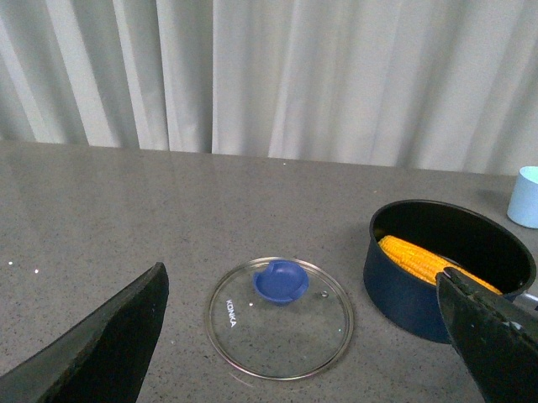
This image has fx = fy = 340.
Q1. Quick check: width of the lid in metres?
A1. 0.167m

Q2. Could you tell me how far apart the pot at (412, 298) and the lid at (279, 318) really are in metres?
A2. 0.144m

